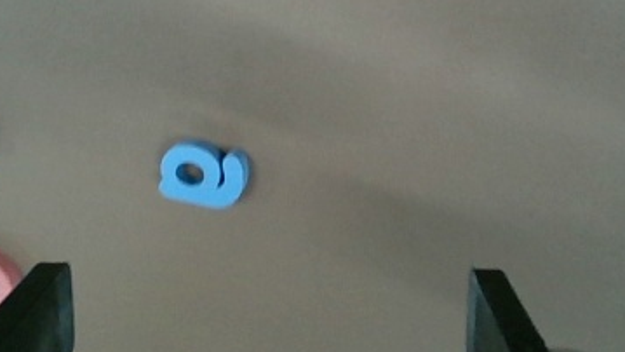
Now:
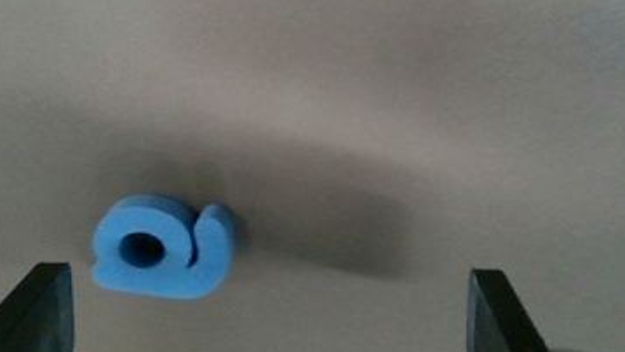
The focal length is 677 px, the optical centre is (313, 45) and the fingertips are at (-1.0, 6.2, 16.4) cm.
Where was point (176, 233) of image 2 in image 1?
[211, 165]
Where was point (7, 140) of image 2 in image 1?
[111, 99]
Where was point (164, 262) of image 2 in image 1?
[203, 183]
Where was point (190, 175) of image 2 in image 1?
[222, 128]
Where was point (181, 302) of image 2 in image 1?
[214, 210]
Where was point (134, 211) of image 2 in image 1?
[186, 149]
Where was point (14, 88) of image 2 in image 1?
[117, 67]
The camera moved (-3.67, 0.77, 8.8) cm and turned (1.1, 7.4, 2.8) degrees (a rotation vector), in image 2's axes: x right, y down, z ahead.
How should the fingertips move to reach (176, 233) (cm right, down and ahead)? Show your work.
In image 1: (211, 165)
Lens distortion: small
With the camera's turn undone = (211, 165) rotated by (-1.1, -7.4, -2.8) degrees = (125, 189)
Parallax in x = 125 - 176 = -51 px
Pixels from centre = 125 - 313 = -188 px
Depth = (focal length × move right - pixels from centre × move ahead) / parallax = (677 × (-3.67) - (-188) × 8.8) / (-51) = (-2484.59 - (-1654.4)) / (-51) = -830.19 / (-51) = 16.3 cm
Right of the camera = (x - centre x) × depth / focal length = (176 - 313) × 16.3 / 677 = -3.3 cm
Down from the camera = (y - centre y) × depth / focal length = (233 - 45) × 16.3 / 677 = 4.5 cm
Offset = (right, down, depth) - fingertips = (-3.3, 4.5, 16.3) - (-1.0, 6.2, 16.4) = (-2.3, -1.7, -0.1) cm
If I closed now, would that point be between the fingertips? maybe
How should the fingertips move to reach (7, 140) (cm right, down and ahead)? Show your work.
In image 1: (111, 99)
Lens distortion: small
With the camera's turn undone = (111, 99) rotated by (-1.1, -7.4, -2.8) degrees = (14, 128)
Parallax in y = 128 - 140 = -12 px
Pixels from centre = 128 - 45 = 83 px
Depth = (focal length × move down - pixels from centre × move ahead) / parallax = (677 × 0.77 - 83 × 8.8) / (-12) = (521.29 - 730.4) / (-12) = -209.11 / (-12) = 17.4 cm
Right of the camera = (x - centre x) × depth / focal length = (7 - 313) × 17.4 / 677 = -7.9 cm
Down from the camera = (y - centre y) × depth / focal length = (140 - 45) × 17.4 / 677 = 2.4 cm
Offset = (right, down, depth) - fingertips = (-7.9, 2.4, 17.4) - (-1.0, 6.2, 16.4) = (-6.9, -3.8, 1.0) cm
If I closed now, would that point be between the fingertips? no
